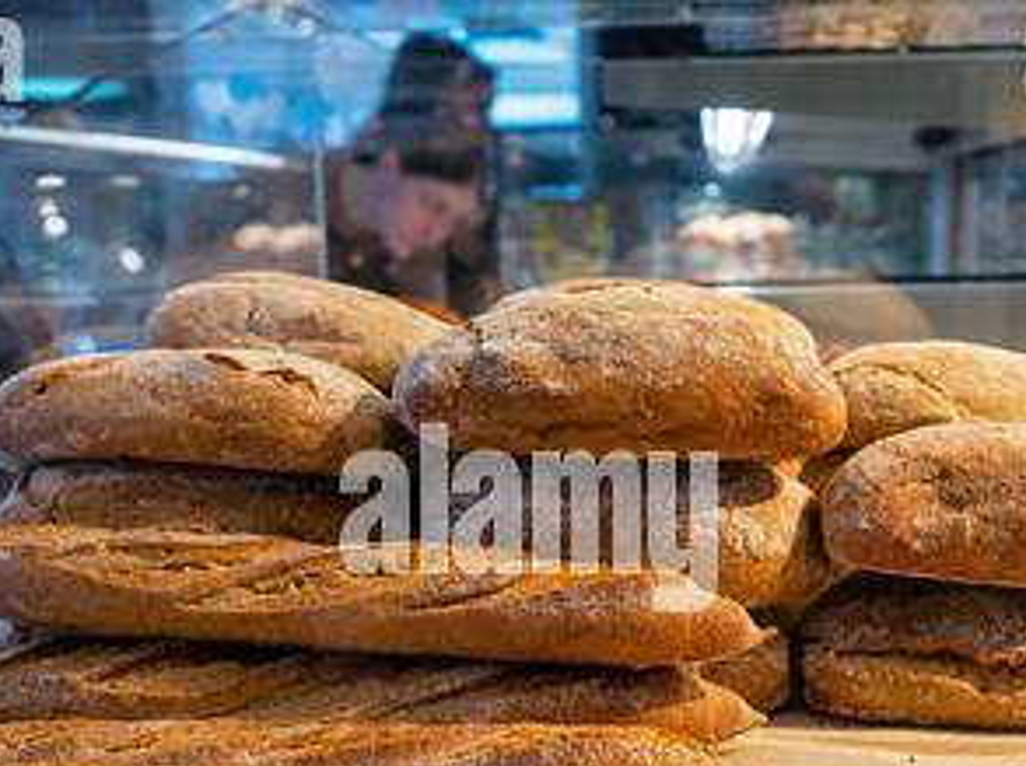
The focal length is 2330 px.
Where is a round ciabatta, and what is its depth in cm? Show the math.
Position in the image: (628, 376)
Edge pixels: (400, 372), (838, 389)
Span in pixels = sqrt((838 - 400)^2 + (389 - 372)^2) = 438 px
Actual span ≈ 22.8 cm
Depth = focal length * actual span / span in pixels = 2330 * 22.8 / 438 = 121.3 cm
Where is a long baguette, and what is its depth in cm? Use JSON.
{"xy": [362, 757], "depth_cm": 107.9}
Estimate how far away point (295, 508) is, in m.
1.25
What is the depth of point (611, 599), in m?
1.14
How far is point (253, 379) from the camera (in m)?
1.24
